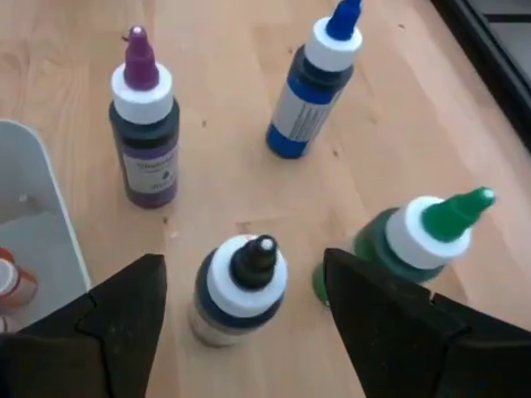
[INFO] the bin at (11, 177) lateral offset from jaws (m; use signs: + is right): -0.116
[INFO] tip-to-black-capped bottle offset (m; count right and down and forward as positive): -0.002, +0.015, +0.006
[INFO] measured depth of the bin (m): 0.187
